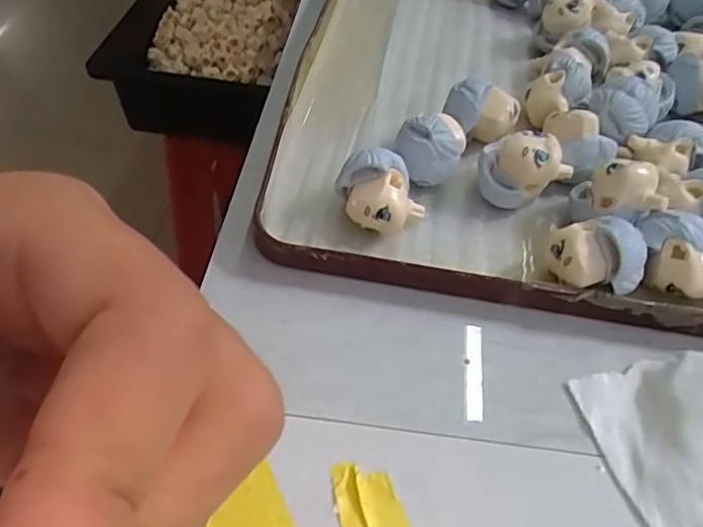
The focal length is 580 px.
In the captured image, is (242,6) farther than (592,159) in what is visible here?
Yes

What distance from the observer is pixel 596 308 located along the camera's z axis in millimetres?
174

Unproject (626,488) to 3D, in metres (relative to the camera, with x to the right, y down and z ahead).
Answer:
(0.070, 0.057, 0.147)

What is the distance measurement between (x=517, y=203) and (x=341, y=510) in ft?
0.37

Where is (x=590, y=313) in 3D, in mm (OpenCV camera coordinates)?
(73, 15, 177)

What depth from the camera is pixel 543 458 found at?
15.3 centimetres

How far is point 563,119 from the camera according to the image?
202 mm

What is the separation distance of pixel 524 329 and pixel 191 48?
24.55 inches

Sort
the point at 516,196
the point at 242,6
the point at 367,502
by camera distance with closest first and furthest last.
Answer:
the point at 367,502 < the point at 516,196 < the point at 242,6

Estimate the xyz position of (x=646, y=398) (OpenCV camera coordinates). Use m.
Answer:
(0.082, 0.037, 0.161)

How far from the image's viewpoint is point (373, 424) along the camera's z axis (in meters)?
0.16

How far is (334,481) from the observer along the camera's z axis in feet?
0.48

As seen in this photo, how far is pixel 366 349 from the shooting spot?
0.558 ft

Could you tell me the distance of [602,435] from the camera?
0.511ft

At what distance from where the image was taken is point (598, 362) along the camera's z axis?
0.554ft

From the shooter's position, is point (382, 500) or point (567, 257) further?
point (567, 257)

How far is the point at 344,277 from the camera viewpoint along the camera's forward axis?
0.18 m

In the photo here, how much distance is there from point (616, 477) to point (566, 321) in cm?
4.8

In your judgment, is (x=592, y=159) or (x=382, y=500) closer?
(x=382, y=500)

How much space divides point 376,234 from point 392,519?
87 millimetres

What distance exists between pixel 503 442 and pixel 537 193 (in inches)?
3.35

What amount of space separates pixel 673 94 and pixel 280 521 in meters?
0.21

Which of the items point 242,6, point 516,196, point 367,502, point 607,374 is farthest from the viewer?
point 242,6
